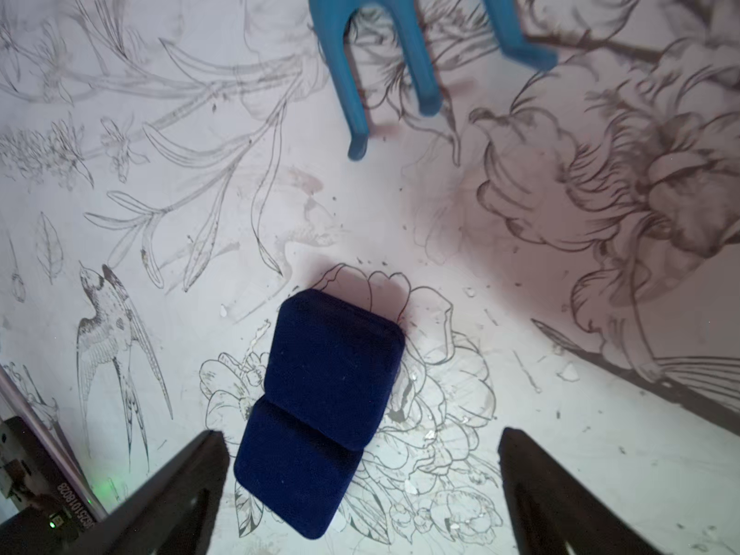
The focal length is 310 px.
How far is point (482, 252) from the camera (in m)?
0.13
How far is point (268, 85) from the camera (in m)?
0.15
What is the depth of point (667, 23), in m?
0.10
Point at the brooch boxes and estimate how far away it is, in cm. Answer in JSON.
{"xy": [333, 370], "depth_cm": 13.4}
